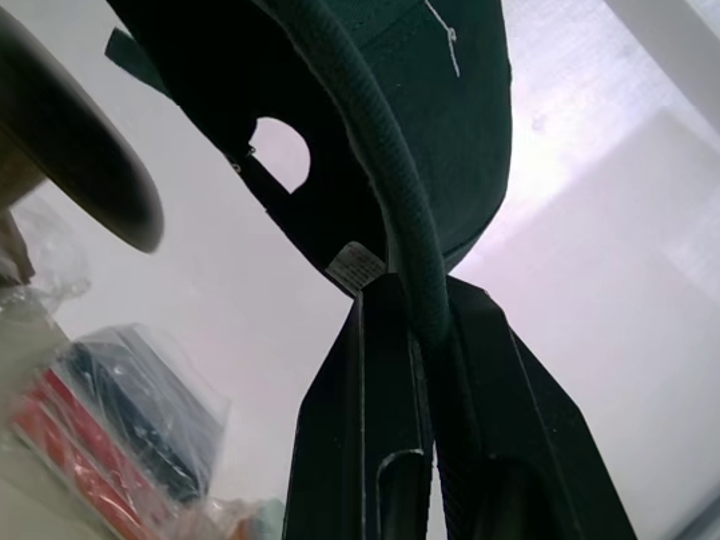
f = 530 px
Operator: Judging by depth only, is the point at (193, 491) nearer to the viewer than the point at (70, 409)?
Robot: no
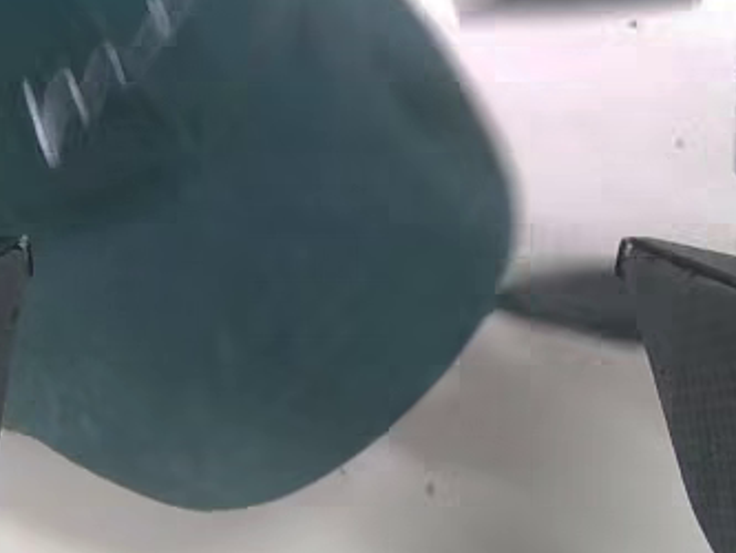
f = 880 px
Operator: Judging by depth only, is the point at (69, 9) nearer to the viewer than the point at (730, 352)?
Robot: no
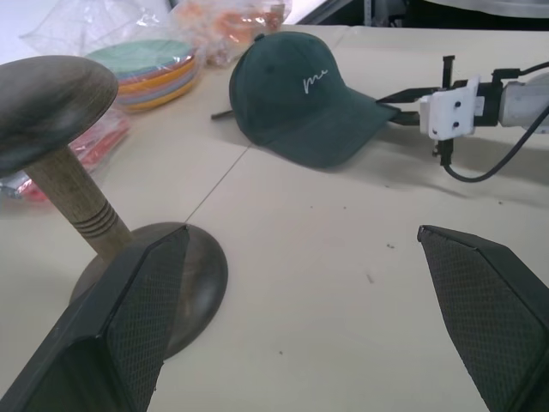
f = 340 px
Operator: Judging by depth only, is the point at (22, 200) nearer to the viewer than the point at (328, 204)?
Robot: no
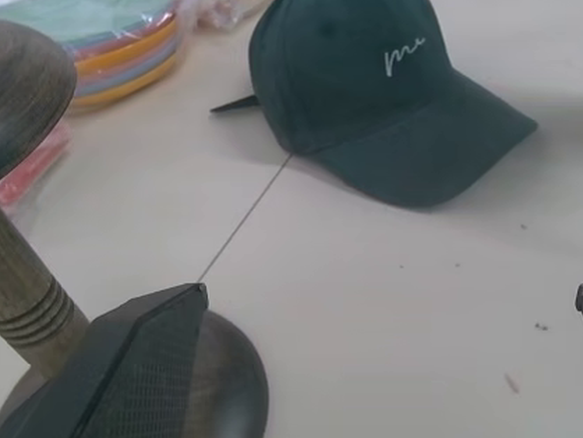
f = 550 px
Operator: Judging by depth only, is the point at (215, 246) nearer to the viewer than the point at (127, 56)?
Robot: yes
